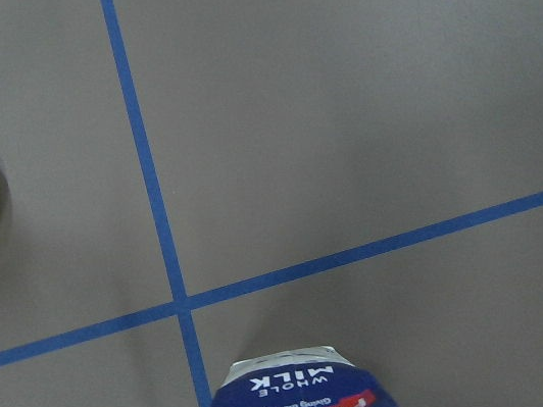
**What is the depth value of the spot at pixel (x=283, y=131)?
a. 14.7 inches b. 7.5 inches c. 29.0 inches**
a

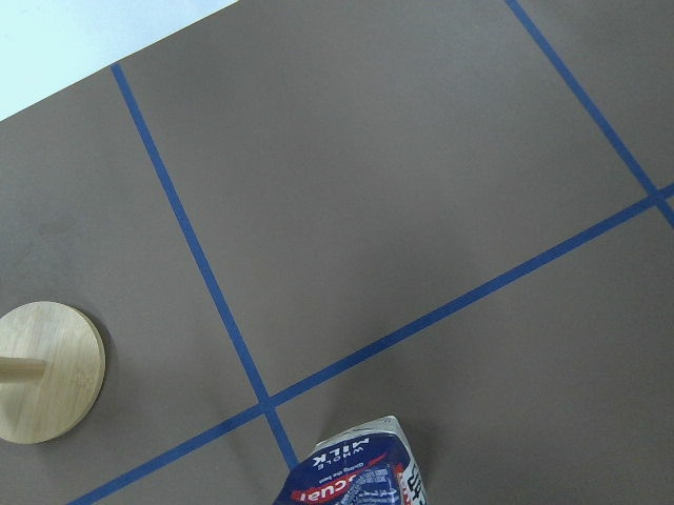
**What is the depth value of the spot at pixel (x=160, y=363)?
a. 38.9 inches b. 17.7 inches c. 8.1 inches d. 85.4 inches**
b

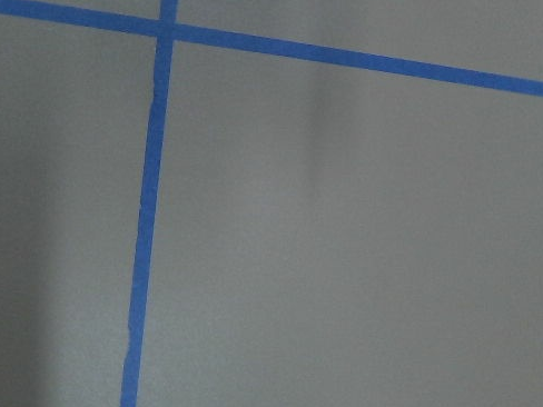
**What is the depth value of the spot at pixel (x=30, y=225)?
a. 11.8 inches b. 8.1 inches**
a

